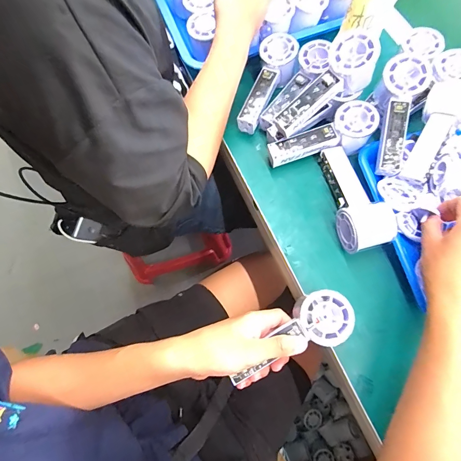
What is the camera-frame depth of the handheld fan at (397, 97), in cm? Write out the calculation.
Opposite edges: (419, 54), (375, 172)
True size parallel to the image plane ≈ 17.1 cm
Apparent size = √((419 − 375)² + (172 − 54)²) = 126 px
Focal length ≈ 320 px
Depth = focal length × true size ÷ apparent size = 320 × 17.1 ÷ 126 = 43.4 cm
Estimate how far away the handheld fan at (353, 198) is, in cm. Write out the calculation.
Opposite edges: (340, 146), (365, 249)
True size parallel to the image plane ≈ 14.3 cm
Apparent size = √((365 − 340)² + (249 − 146)²) = 106 px
Depth = focal length × true size ÷ apparent size = 320 × 14.3 ÷ 106 = 43.2 cm
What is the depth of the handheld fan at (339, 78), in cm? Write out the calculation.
Opposite edges: (366, 30), (283, 139)
True size parallel to the image plane ≈ 18.4 cm
Apparent size = √((366 − 283)² + (139 − 30)²) = 137 px
Depth = focal length × true size ÷ apparent size = 320 × 18.4 ÷ 137 = 43.0 cm
